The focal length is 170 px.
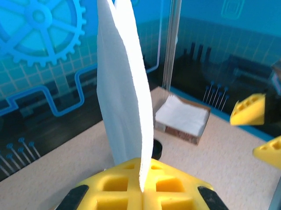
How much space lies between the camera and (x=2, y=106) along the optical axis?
509 mm

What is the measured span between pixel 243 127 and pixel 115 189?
0.904 m

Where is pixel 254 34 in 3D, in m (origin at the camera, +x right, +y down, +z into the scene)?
(0.439, -0.270, 0.651)

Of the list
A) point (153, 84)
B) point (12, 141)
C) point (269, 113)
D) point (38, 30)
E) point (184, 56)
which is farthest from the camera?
point (153, 84)

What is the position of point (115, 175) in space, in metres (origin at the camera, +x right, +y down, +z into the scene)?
(-0.010, 0.029, 0.071)

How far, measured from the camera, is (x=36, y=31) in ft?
1.593

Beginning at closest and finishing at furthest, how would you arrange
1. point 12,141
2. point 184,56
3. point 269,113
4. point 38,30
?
point 269,113
point 38,30
point 12,141
point 184,56

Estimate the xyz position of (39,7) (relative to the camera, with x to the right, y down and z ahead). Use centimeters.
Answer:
(-27.8, -26.9, 46.4)

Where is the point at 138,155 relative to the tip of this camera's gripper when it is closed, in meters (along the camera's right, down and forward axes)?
(-0.003, -0.002, 0.013)

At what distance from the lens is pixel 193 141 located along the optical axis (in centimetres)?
72.3

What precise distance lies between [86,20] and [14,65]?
263 millimetres

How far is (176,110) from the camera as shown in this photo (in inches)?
33.33

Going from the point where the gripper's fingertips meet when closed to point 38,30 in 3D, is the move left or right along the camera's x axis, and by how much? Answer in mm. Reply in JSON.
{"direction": "left", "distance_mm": 295}

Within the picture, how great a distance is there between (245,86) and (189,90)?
30.7cm

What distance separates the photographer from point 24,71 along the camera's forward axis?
20.05 inches

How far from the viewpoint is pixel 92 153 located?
27.42 inches

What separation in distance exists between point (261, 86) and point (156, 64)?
0.507 meters

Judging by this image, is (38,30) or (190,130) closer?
(38,30)

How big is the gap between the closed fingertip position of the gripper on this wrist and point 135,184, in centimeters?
2.9

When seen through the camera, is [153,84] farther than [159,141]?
Yes

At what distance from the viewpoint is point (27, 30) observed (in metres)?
0.468

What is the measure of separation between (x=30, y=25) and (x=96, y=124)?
0.486 meters

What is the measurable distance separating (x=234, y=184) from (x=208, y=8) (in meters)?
0.709

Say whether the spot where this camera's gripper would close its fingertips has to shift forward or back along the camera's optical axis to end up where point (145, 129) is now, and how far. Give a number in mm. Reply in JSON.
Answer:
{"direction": "back", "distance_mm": 19}

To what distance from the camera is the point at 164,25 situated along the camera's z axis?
2.772 feet

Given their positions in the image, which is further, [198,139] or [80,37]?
[198,139]

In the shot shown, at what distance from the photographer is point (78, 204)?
0.053m
